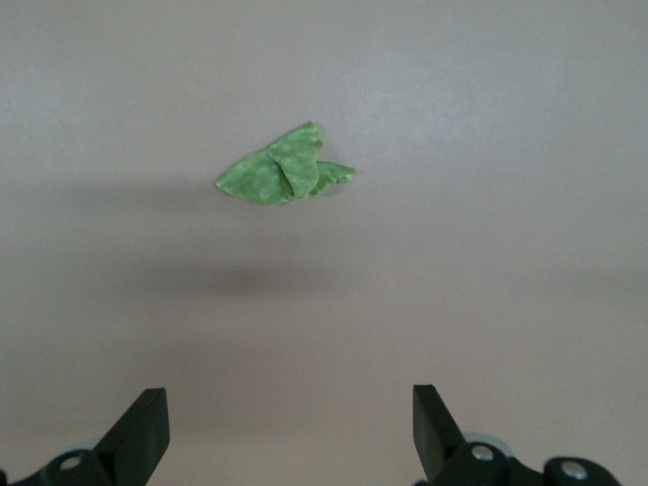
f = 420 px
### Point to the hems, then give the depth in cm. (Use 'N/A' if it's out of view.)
N/A

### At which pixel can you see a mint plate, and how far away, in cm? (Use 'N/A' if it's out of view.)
N/A

